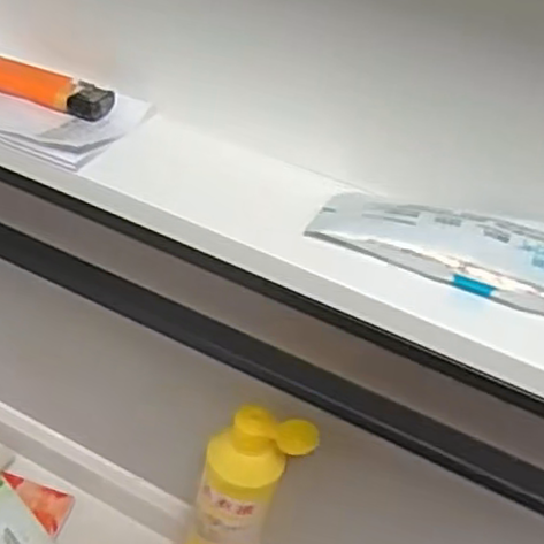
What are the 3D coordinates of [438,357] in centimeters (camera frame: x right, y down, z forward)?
(7.5, 4.0, 39.0)

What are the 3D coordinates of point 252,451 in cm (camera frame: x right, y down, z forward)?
(-1.4, 11.9, 53.6)

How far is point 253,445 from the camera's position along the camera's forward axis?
21.02 inches

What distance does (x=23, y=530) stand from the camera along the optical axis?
66.8 centimetres

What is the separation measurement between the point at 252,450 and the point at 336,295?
184 millimetres

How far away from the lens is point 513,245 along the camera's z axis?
1.295 feet

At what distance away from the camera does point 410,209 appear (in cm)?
40.7

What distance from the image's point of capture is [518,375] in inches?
14.93

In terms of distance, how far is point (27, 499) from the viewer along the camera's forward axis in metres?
0.70

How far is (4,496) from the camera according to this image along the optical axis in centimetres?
69.3

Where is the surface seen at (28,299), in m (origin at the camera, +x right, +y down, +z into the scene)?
(-0.243, 0.028, 0.781)

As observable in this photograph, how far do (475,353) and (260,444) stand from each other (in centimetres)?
19.6

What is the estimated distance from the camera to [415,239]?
1.299 feet

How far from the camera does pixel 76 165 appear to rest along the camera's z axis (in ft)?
1.35

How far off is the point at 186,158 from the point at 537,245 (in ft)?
0.63

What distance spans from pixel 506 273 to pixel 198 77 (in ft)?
0.87
